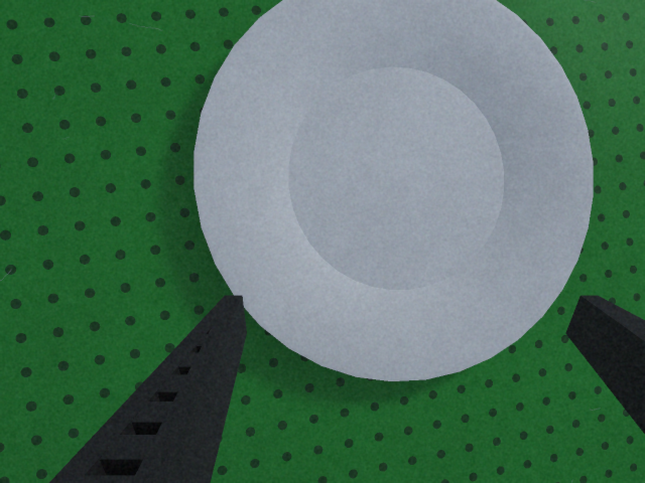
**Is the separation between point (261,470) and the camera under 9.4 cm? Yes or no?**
no

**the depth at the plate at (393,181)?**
20.2 cm

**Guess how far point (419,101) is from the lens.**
20.4 cm

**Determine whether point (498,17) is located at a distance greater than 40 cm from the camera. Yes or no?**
no

